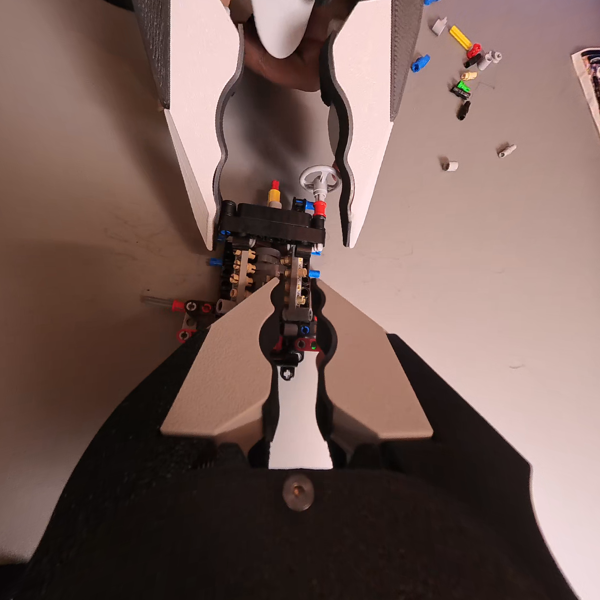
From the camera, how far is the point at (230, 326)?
Somewhere near 9.7 centimeters.
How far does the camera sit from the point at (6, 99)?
I'd estimate 16.6 centimeters.
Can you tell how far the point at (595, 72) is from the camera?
26.2 centimeters or so.
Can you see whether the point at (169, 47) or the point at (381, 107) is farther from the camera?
That's the point at (381, 107).
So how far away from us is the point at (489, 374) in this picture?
Close to 20.7 centimeters.
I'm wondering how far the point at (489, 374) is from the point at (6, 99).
About 37.4 centimeters.
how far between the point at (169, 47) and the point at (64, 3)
About 16.4 centimeters, straight-line.
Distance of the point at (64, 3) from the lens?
I'd estimate 17.9 centimeters.
